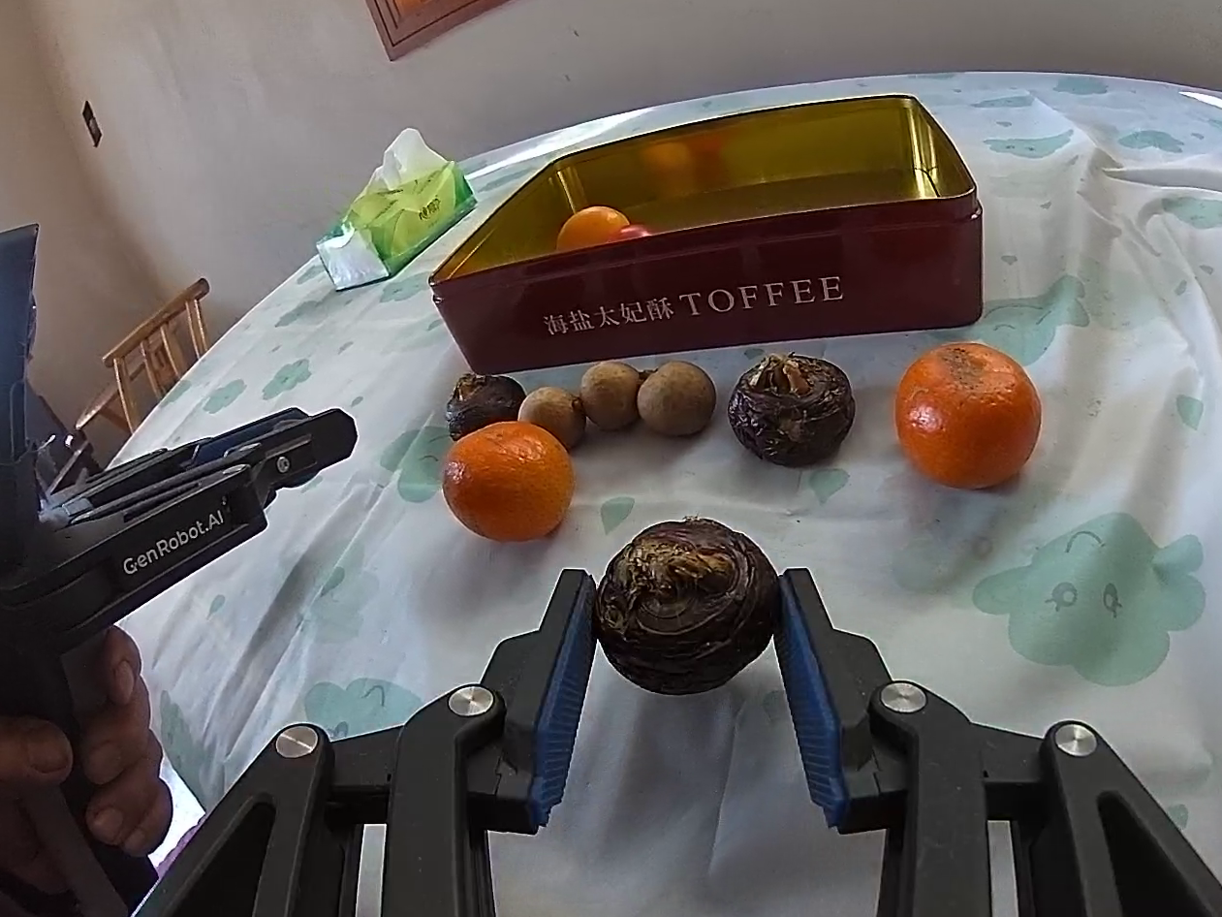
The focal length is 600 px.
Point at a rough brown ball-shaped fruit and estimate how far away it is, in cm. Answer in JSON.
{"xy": [688, 604], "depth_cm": 10.7}
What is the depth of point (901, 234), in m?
0.186
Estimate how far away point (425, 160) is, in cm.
46.8
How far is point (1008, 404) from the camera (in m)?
0.134
